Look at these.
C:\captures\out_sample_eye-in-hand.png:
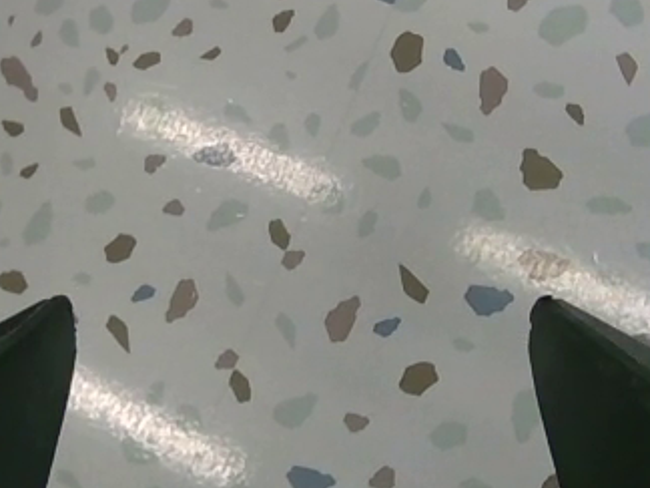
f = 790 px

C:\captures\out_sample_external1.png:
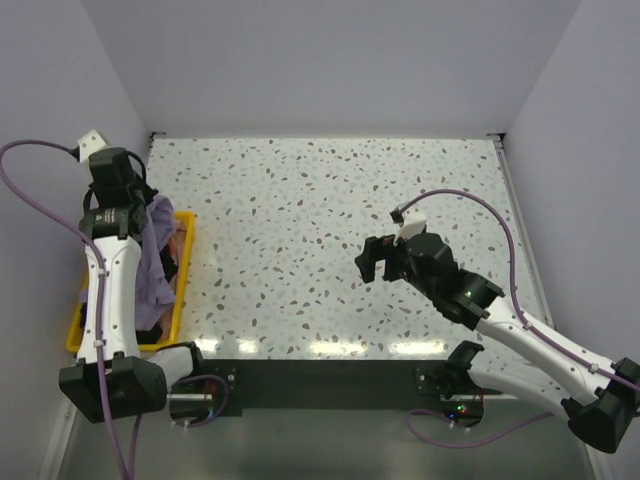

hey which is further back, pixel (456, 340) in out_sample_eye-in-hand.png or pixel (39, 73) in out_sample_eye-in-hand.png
pixel (39, 73) in out_sample_eye-in-hand.png
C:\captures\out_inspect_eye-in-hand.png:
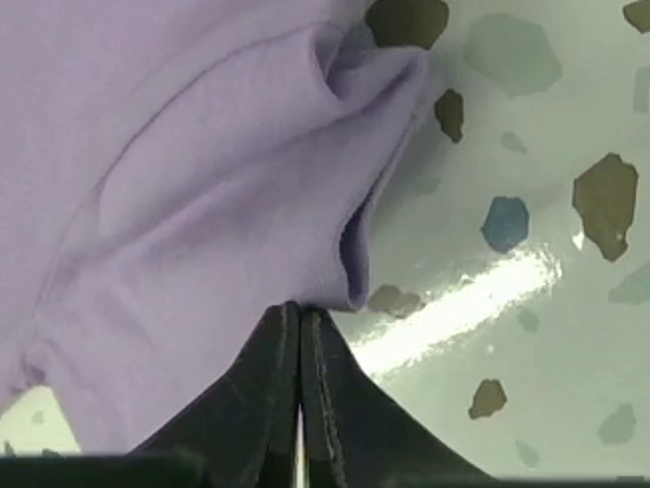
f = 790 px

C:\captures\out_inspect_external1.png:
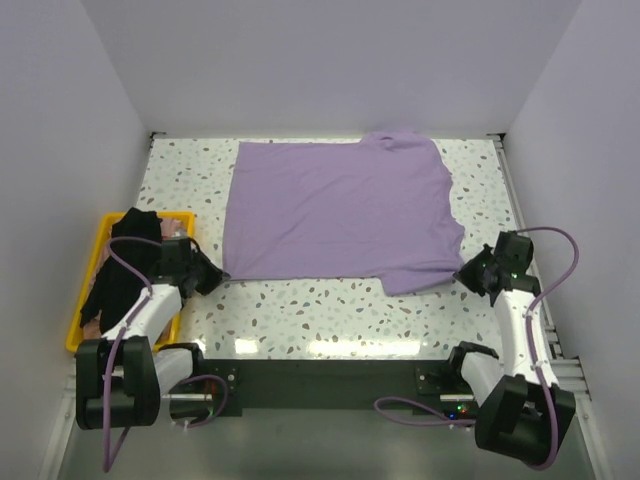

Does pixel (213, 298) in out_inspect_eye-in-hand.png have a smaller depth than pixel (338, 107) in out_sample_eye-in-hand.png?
Yes.
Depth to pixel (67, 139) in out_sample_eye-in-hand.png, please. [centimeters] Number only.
37.4
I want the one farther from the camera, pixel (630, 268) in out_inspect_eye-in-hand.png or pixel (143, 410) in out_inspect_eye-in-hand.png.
pixel (143, 410) in out_inspect_eye-in-hand.png
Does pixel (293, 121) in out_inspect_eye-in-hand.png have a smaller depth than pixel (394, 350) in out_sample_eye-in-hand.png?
Yes.
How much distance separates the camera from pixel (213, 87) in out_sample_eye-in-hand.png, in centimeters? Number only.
36.2
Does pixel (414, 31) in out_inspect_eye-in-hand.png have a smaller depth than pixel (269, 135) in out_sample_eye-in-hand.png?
Yes.
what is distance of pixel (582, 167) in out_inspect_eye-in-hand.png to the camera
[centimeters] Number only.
19.2
